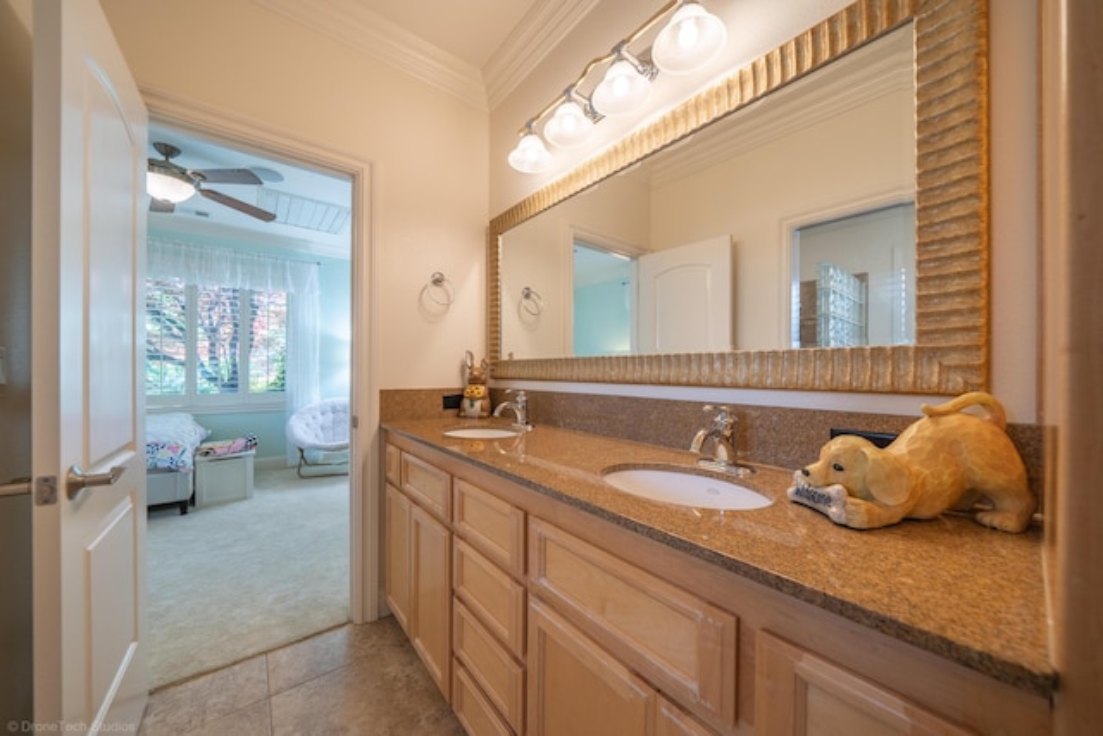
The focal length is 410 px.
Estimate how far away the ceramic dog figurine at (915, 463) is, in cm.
63.9
